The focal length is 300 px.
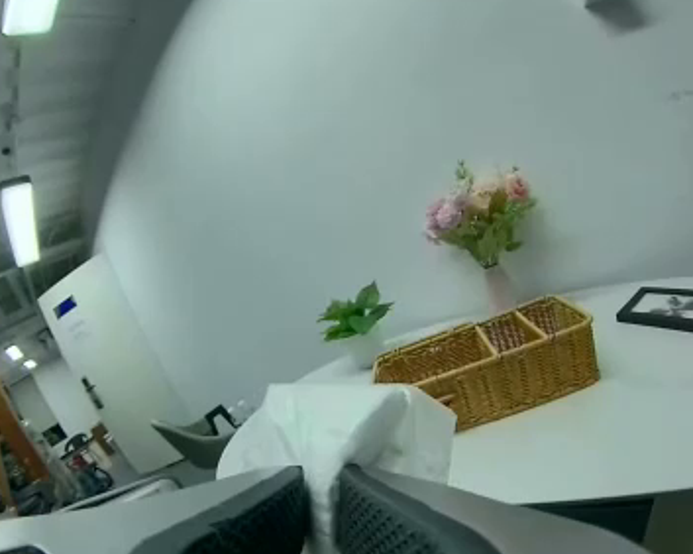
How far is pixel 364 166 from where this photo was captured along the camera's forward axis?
808mm

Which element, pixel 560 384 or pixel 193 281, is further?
pixel 193 281

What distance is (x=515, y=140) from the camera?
0.606 meters

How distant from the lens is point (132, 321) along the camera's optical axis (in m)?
2.331

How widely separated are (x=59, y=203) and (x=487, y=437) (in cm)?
341.1

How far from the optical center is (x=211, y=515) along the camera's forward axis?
0.056 meters

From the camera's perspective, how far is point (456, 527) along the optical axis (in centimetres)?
5.7

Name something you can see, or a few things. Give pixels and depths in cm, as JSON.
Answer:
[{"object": "tissue", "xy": [352, 425], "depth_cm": 10.0}, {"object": "wicker container", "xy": [491, 368], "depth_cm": 35.9}]

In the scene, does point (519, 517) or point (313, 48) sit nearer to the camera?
point (519, 517)

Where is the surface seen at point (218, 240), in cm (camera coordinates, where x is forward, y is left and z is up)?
(124.7, 56.1, 17.1)

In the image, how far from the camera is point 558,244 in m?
0.616

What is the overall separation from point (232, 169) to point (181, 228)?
536 mm

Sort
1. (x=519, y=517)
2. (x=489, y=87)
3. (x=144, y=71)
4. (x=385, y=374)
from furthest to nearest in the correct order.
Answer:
(x=144, y=71), (x=489, y=87), (x=385, y=374), (x=519, y=517)

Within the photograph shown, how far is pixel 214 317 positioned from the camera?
147.0cm

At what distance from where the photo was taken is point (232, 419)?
1.422 meters

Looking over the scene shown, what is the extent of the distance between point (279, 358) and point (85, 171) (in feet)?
8.002

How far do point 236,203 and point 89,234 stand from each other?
247.6 cm

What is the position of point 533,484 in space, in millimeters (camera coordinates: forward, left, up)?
(240, -202, -208)
